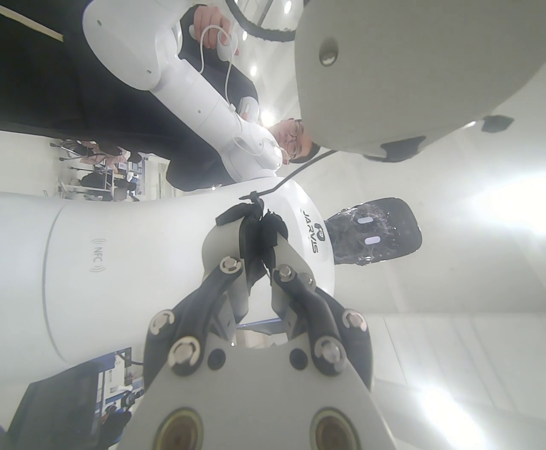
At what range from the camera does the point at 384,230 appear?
0.454m

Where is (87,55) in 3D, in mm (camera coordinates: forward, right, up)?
(433, -400, 383)

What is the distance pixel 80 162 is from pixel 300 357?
4.844 metres

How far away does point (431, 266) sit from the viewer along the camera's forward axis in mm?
3758

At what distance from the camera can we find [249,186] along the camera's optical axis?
33.5 cm

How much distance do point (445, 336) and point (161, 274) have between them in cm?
520.1

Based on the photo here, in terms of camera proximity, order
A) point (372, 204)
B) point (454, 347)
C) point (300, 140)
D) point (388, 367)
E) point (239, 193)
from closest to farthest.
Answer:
1. point (239, 193)
2. point (372, 204)
3. point (300, 140)
4. point (454, 347)
5. point (388, 367)

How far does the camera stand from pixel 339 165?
4.075 meters

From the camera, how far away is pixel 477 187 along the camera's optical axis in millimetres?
3282

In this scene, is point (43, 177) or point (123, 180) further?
point (123, 180)

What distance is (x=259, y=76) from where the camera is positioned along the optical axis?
4.584 m

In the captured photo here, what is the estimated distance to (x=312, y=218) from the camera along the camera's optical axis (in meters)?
0.323

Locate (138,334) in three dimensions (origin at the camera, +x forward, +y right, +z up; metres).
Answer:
(0.228, -0.148, -0.133)

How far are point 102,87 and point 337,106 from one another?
0.650 metres

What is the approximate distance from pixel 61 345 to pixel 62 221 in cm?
12.8

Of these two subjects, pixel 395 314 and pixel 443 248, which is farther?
pixel 395 314

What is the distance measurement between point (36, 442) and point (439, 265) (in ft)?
18.467

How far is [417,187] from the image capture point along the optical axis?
3.758 metres

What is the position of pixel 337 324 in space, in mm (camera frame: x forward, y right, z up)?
(73, 29, -39)

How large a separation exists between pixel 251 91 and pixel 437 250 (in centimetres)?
466.1

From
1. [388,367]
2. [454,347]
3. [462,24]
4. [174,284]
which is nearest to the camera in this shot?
[462,24]

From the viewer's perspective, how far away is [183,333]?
6.7 cm

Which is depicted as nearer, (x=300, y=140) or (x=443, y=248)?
(x=300, y=140)
